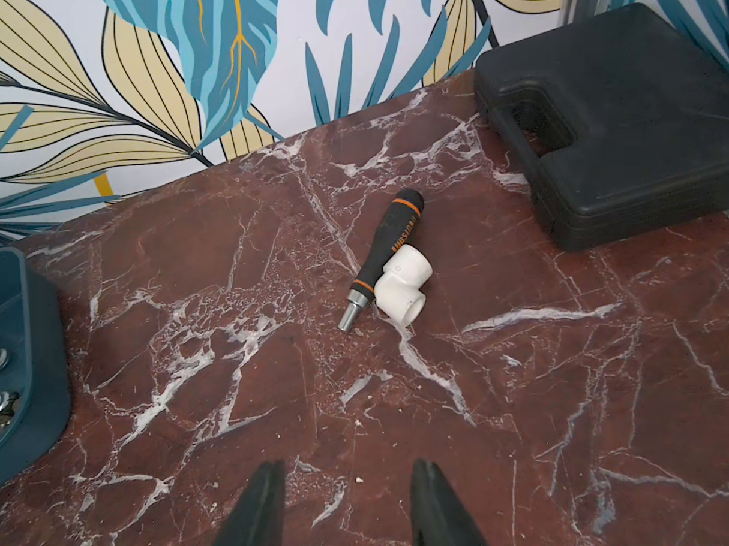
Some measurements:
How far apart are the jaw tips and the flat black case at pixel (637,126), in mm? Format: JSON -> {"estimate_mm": 392}
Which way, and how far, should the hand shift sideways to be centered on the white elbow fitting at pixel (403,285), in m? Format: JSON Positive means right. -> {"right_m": 0.052}
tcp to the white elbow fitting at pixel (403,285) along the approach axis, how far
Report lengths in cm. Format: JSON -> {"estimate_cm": 25.1}
